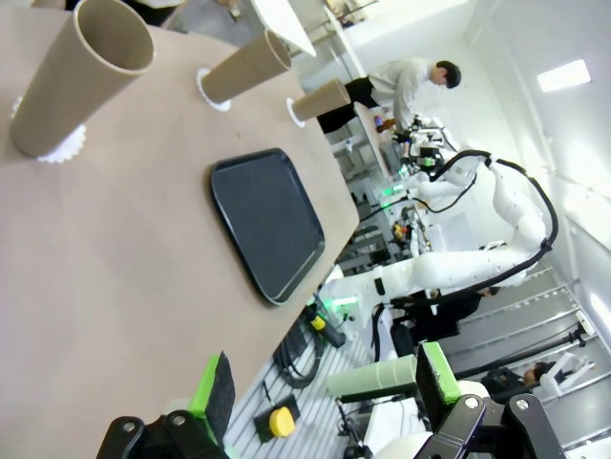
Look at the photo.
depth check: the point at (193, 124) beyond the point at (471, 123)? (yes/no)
No
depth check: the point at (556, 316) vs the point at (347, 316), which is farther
The point at (556, 316)
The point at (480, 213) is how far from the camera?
Roughly 4.55 meters
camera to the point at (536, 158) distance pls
Roughly 3.89 meters
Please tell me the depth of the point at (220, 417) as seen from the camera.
Roughly 0.11 meters
